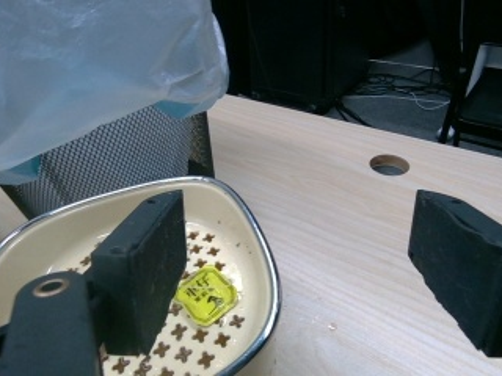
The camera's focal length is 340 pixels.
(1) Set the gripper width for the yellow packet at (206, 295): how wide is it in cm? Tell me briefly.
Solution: Roughly 2.7 centimetres.
